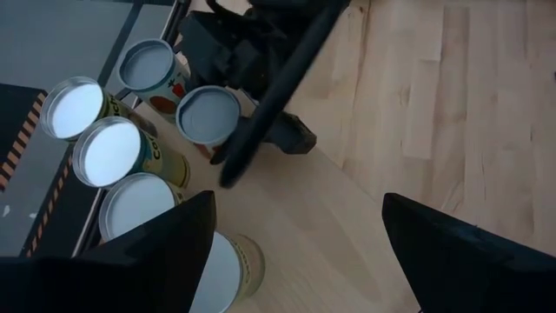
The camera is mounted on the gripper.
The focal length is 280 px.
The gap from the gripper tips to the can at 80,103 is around 0.268 metres.
